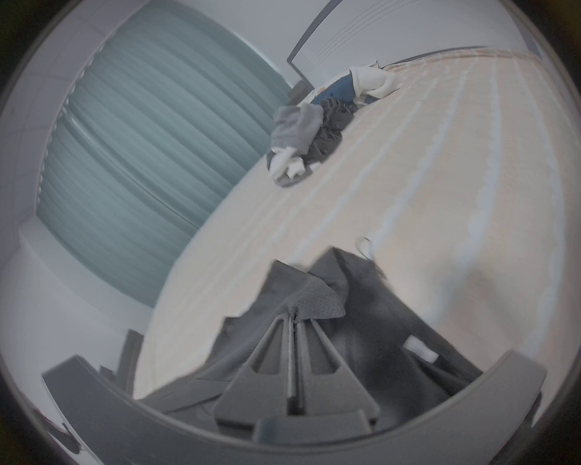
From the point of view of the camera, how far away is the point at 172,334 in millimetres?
362

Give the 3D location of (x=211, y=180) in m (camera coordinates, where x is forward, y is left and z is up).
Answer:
(1.415, 0.776, 0.517)

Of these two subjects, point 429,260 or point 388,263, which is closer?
point 429,260

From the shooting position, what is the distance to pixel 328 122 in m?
0.33

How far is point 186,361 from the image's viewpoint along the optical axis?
0.22m

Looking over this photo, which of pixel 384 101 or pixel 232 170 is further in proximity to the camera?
pixel 232 170

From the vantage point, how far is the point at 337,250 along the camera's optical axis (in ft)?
0.50

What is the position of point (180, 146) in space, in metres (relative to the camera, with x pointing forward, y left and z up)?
(1.177, 1.036, 0.812)

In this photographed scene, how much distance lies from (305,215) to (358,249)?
114mm

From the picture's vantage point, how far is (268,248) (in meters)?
0.26

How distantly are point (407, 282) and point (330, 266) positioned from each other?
6.5cm

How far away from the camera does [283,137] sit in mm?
285

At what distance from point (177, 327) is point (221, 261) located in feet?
0.87

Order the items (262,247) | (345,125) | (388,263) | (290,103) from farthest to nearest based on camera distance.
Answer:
(290,103)
(345,125)
(262,247)
(388,263)

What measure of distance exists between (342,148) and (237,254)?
1.044ft

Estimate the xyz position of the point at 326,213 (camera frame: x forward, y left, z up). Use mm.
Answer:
(210, -50, 26)

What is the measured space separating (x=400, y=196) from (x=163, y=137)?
71.81 inches

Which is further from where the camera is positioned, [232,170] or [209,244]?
[232,170]

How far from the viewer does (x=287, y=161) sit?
30.9 centimetres

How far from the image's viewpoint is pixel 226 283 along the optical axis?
0.953 ft

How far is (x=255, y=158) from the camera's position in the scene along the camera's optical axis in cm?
147.3

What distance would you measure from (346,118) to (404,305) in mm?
436

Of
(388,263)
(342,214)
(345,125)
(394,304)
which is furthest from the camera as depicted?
(345,125)
